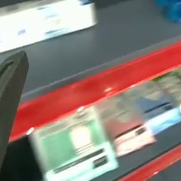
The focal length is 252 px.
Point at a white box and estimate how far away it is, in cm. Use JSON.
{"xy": [12, 27], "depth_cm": 37.1}
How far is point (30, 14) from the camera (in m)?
0.38
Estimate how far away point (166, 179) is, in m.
1.03
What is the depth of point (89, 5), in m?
0.40
